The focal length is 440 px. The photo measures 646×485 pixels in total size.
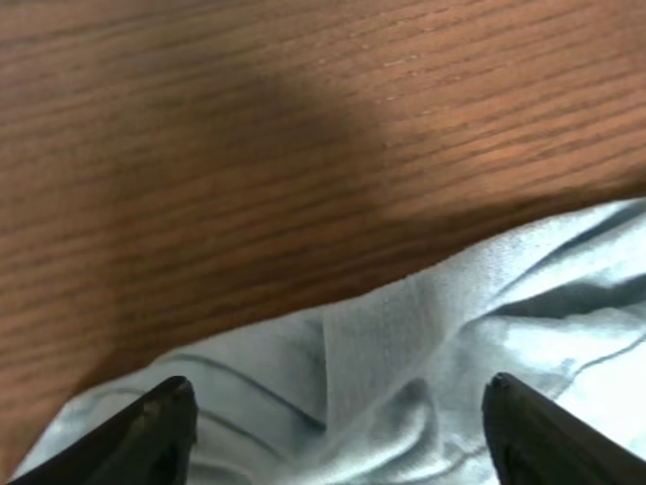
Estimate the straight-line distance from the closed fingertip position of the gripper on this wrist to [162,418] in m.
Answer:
0.036

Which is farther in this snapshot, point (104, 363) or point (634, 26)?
point (634, 26)

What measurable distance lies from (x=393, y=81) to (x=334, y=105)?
0.021 m

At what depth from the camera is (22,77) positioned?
13.4cm

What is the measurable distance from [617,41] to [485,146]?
0.064 m

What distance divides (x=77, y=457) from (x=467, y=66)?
0.480 feet

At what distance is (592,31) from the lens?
0.485 ft

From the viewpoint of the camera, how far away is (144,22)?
13.8 centimetres

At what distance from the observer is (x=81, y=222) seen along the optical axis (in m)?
0.131

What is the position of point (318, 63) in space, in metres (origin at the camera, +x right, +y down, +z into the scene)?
(-0.001, -0.057, 0.140)

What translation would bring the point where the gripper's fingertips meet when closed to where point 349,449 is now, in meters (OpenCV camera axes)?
(0.005, 0.026, 0.030)

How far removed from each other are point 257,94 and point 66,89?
2.25 inches

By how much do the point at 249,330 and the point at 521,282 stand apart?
8.5cm

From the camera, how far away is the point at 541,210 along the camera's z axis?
14.1 centimetres

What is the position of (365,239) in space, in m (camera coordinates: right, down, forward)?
(0.013, -0.001, 0.136)

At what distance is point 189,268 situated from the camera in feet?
0.434

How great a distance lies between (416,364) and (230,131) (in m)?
0.091

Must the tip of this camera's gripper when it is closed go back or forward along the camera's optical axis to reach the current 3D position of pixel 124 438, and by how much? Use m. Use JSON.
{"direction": "back", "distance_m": 0.028}

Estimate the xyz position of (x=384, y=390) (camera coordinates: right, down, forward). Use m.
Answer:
(0.018, 0.044, 0.129)

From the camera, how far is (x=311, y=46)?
0.141 metres

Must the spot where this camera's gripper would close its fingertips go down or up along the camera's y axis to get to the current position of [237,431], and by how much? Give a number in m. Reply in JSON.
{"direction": "down", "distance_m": 0.022}

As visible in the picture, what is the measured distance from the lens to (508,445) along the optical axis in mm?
83

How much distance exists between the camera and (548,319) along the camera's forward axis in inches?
5.22
